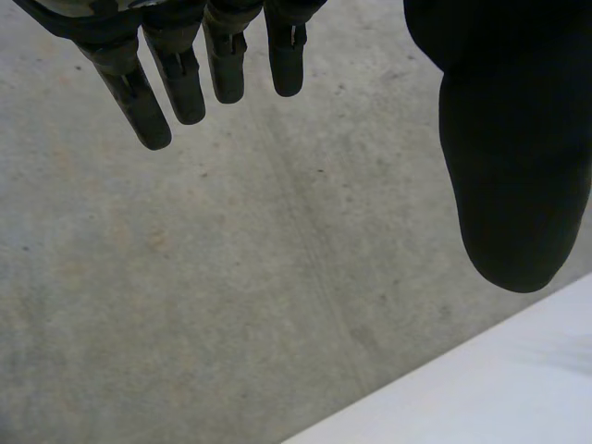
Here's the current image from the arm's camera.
<question>What's the additional depth of point (322,69) compared with point (499,381)? Use inches.</question>
<answer>7.7 inches behind.</answer>
<question>Taking depth into account, what's the distance between point (157,362) and point (571,427)? Use inches.</question>
<answer>About 22.7 inches, straight-line.</answer>
<question>How far from point (85,308) is point (322,69)? Use inches.</question>
<answer>Estimated: 24.5 inches.</answer>
